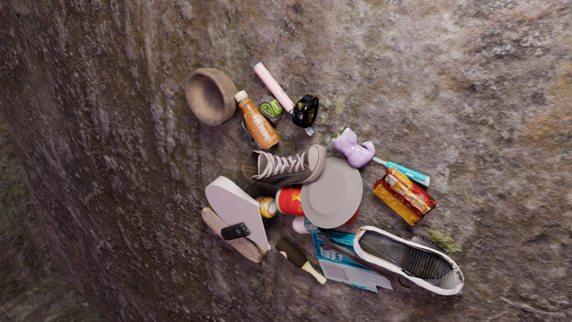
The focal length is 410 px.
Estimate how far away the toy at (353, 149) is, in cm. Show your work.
Edges: (341, 131), (369, 161)
Actual span across the line of sight ≈ 9.5 cm
Span in pixels = √((369 - 341)² + (161 - 131)²) = 41 px
Distance from the camera = focal length × actual span / span in pixels = 410 × 9.5 / 41 = 95.0 cm
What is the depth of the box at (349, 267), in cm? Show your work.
Edges: (312, 234), (392, 289)
Actual span across the line of sight ≈ 26.8 cm
Span in pixels = √((392 - 312)² + (289 - 234)²) = 97 px
Distance from the camera = focal length × actual span / span in pixels = 410 × 26.8 / 97 = 113.3 cm
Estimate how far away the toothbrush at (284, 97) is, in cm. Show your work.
Edges: (256, 64), (311, 135)
Actual span across the line of sight ≈ 22.6 cm
Span in pixels = √((311 - 256)² + (135 - 64)²) = 90 px
Distance from the camera = focal length × actual span / span in pixels = 410 × 22.6 / 90 = 103.0 cm
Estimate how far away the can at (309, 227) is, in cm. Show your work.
Edges: (295, 217), (320, 232)
Actual span across the line of sight ≈ 8.3 cm
Span in pixels = √((320 - 295)² + (232 - 217)²) = 29 px
Distance from the camera = focal length × actual span / span in pixels = 410 × 8.3 / 29 = 117.3 cm
